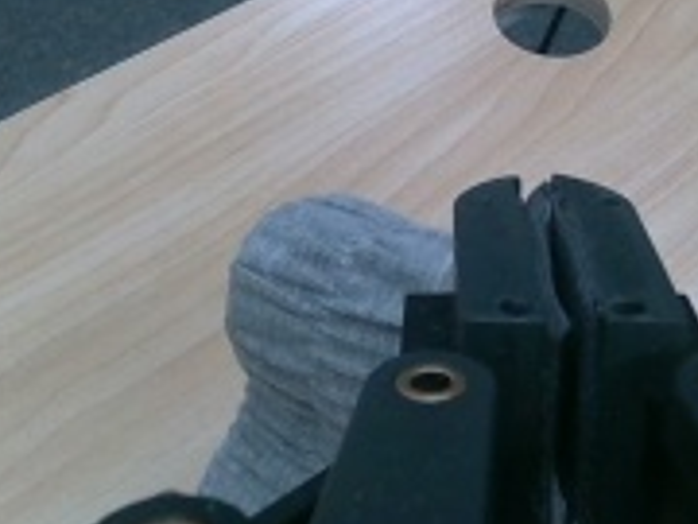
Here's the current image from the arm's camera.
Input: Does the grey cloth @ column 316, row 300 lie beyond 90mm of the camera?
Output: Yes.
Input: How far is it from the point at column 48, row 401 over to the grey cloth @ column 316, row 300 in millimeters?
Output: About 144mm.
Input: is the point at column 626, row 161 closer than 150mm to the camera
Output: No.
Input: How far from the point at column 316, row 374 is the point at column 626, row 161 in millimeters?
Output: About 184mm.
